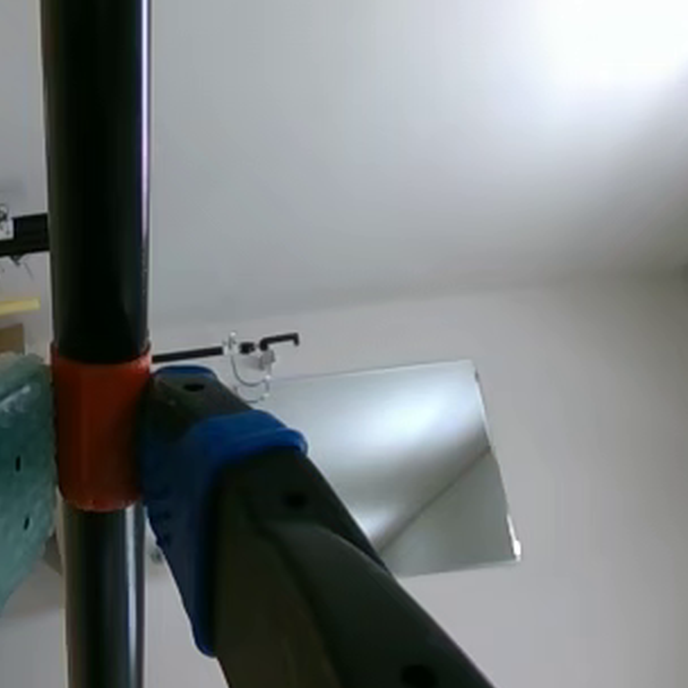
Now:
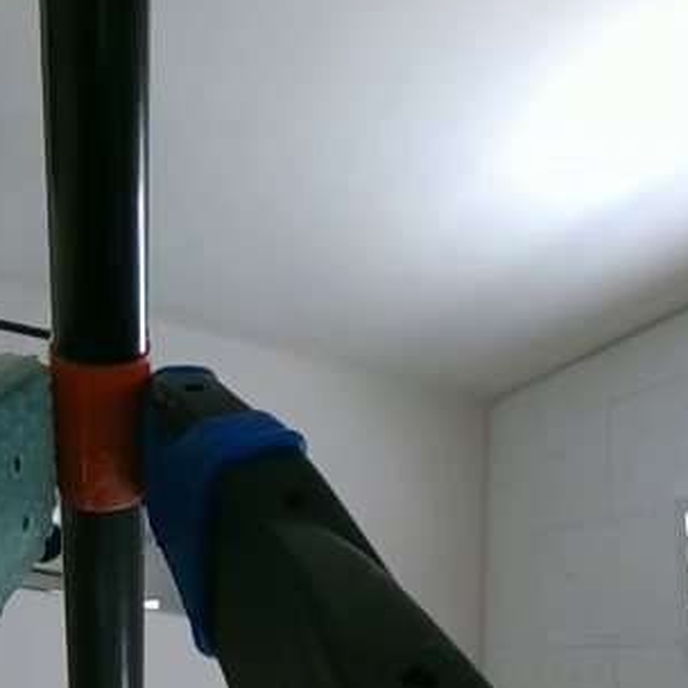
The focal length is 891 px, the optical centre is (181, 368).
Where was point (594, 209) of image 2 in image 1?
out of view
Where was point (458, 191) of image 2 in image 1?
[552, 78]
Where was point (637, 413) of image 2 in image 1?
out of view
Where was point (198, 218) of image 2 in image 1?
[321, 201]
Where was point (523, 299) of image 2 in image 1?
[670, 154]
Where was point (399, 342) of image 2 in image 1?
[563, 243]
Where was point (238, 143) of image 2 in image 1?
[328, 120]
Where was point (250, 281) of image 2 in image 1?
[393, 240]
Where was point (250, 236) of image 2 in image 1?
[375, 198]
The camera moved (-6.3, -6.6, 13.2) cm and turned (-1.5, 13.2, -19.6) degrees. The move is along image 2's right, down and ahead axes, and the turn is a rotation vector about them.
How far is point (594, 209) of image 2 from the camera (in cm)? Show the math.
Match in image 1: out of view, so can't triangulate
Depth by eye ≈ 181.6 cm
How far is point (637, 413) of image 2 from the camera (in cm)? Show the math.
Match in image 1: out of view, so can't triangulate
Depth by eye ≈ 223.3 cm
